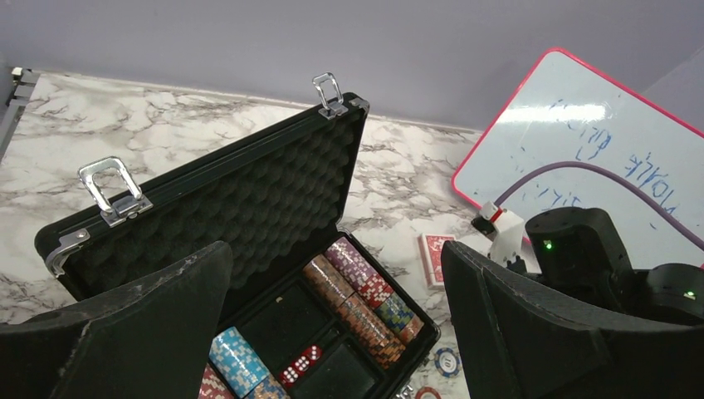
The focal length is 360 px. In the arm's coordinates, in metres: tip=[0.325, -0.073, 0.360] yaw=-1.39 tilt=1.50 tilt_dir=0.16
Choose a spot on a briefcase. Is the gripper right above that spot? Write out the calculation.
Briefcase: pixel (335, 332)
Where the gripper would land: (254, 377)
Gap right in the picture ≈ 0.096 m
Gap up in the picture ≈ 0.063 m
Picture right, in the arm's axes = (cos(yaw), sin(yaw)) = (cos(-1.39), sin(-1.39)) = (0.180, -0.984)
Picture up, in the arm's axes = (-sin(yaw), cos(yaw)) = (0.984, 0.180)
Move = gap right × picture right + gap up × picture up = 0.096 × (0.180, -0.984) + 0.063 × (0.984, 0.180) = (0.079, -0.083) m
Goal = tip + move = (0.325, -0.073) + (0.079, -0.083) = (0.404, -0.156) m
Distance to move = √(0.079² + (-0.083)²) = 0.115 m
Lined up (within 0.02 m)? 0.115 ≥ 0.02, so no
